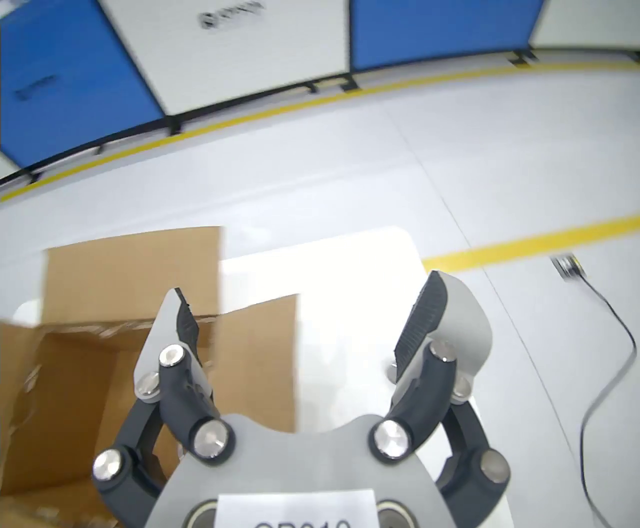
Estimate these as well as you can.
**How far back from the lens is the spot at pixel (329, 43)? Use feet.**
5 feet.

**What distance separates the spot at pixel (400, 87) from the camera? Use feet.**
6 feet.

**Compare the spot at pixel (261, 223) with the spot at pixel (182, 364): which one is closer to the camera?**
The spot at pixel (182, 364).

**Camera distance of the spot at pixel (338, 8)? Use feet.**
5 feet.

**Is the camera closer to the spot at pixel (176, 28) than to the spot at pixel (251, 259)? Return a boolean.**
False

